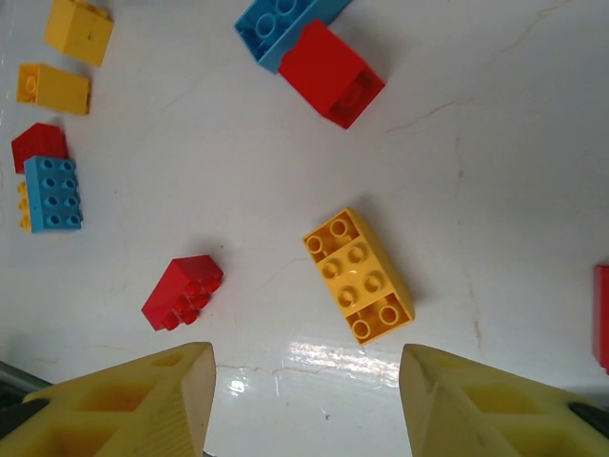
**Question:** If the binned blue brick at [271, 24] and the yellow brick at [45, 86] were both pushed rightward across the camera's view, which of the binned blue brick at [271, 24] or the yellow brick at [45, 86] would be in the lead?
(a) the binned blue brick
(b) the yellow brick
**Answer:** a

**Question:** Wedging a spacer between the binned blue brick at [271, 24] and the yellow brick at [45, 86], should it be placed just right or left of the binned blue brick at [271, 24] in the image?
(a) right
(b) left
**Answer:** b

